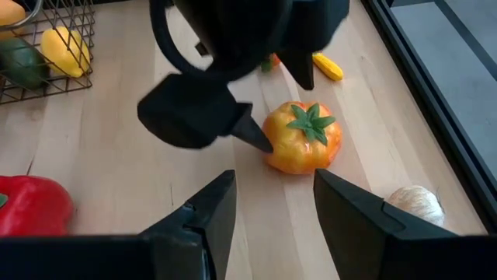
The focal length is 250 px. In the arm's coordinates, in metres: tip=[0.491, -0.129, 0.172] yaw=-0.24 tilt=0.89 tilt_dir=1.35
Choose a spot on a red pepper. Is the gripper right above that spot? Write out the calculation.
Red pepper: at (32, 204)
Where the gripper would land: (259, 242)
Error right in the picture ≈ -0.186 m
Error up in the picture ≈ 0.017 m
Picture right, in the arm's axes = (cos(yaw), sin(yaw)) = (cos(-0.24), sin(-0.24)) = (0.971, -0.238)
Picture up, in the arm's axes = (-sin(yaw), cos(yaw)) = (0.238, 0.971)
Move = error right × picture right + error up × picture up = -0.186 × (0.971, -0.238) + 0.017 × (0.238, 0.971) = (-0.177, 0.061) m
Goal = tip + move = (0.491, -0.129) + (-0.177, 0.061) = (0.314, -0.068) m
Length of the move = √((-0.177)² + 0.061²) = 0.187 m
Lined up (within 0.02 m)? 0.187 ≥ 0.02, so no
